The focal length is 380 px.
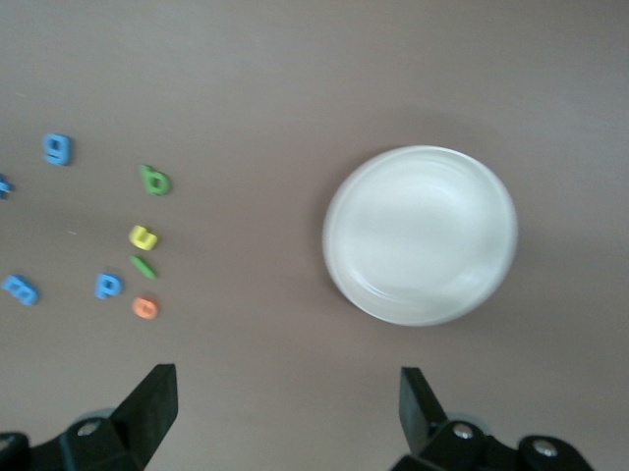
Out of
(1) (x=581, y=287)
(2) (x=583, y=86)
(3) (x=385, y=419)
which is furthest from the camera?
(3) (x=385, y=419)

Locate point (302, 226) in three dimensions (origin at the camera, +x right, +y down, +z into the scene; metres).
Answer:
(-0.017, -0.012, 0.430)

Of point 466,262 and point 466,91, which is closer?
point 466,91

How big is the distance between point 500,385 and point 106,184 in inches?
20.89

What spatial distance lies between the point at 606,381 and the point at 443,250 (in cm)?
27.3

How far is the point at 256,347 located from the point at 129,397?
36.5cm

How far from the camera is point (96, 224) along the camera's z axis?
0.441 m

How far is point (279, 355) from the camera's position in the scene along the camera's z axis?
47.9 centimetres

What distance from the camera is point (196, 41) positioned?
0.381 meters

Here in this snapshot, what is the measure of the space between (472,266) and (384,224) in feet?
0.361

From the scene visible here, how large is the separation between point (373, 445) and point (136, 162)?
1.531ft

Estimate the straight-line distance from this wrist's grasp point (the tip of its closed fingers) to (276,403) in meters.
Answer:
0.374

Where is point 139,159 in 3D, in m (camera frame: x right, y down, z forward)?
(-0.196, -0.086, 0.417)

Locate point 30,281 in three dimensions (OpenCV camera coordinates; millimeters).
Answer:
(-354, 55, 466)

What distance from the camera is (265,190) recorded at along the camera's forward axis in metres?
0.420

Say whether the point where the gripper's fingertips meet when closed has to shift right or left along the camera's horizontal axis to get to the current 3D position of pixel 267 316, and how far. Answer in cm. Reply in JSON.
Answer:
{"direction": "left", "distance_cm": 4.9}

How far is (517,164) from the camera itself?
1.311 ft

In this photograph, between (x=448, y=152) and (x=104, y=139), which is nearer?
(x=448, y=152)

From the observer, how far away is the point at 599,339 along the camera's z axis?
17.72 inches

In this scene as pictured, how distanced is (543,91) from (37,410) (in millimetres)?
741

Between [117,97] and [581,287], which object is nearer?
[117,97]

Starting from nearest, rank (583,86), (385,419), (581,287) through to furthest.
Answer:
1. (583,86)
2. (581,287)
3. (385,419)

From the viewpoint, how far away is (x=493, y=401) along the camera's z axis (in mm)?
480

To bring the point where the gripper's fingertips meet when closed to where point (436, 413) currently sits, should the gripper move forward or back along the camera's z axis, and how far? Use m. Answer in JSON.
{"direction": "back", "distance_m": 0.049}

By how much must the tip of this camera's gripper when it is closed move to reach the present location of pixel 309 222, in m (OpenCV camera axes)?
(0.002, -0.076, 0.265)

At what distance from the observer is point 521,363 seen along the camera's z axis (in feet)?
1.522

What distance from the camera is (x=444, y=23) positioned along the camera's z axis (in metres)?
0.366
